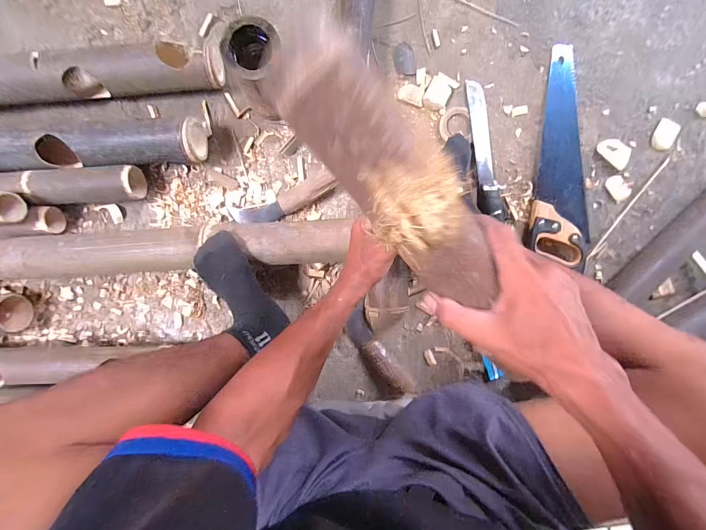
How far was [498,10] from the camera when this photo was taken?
25.32 inches

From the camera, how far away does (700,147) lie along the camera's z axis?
0.65 metres

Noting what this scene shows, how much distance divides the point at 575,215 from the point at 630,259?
15.3 cm

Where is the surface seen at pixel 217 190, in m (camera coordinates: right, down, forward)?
(-0.269, -0.147, 0.620)

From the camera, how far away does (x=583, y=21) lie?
0.64m

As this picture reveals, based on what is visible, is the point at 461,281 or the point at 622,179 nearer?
the point at 461,281

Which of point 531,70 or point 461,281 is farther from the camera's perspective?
point 531,70

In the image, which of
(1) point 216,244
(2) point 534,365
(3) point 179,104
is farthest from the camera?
(3) point 179,104

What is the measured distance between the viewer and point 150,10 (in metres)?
0.63

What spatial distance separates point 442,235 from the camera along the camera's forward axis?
23.7 centimetres

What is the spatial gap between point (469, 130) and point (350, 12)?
313mm

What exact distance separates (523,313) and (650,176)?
668 millimetres

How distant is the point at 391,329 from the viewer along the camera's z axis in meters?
0.64

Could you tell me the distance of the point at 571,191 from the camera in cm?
62.9

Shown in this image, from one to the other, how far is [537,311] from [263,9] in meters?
0.75

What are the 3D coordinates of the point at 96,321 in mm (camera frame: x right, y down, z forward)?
(-512, 113, 624)

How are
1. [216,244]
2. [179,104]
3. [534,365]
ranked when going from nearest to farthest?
[534,365], [216,244], [179,104]

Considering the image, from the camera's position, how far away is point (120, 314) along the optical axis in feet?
2.06

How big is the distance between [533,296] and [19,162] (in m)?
0.83

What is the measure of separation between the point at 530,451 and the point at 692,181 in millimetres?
685

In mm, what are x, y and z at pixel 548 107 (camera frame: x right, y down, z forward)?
(401, -323, 644)

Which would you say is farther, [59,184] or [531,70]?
[531,70]

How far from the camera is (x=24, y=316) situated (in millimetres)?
606
